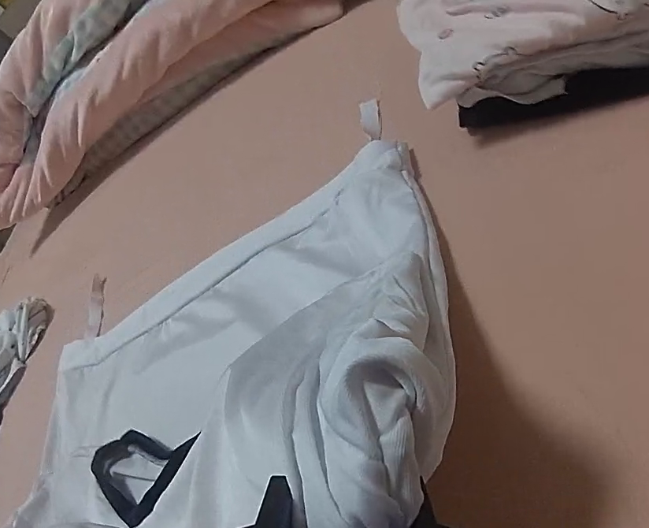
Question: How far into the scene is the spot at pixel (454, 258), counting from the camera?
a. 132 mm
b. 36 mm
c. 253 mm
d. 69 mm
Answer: c. 253 mm

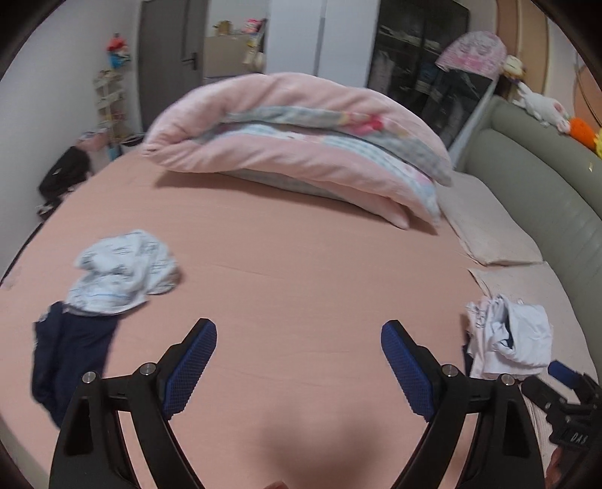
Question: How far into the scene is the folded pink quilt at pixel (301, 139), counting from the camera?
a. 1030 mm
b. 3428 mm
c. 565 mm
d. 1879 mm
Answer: c. 565 mm

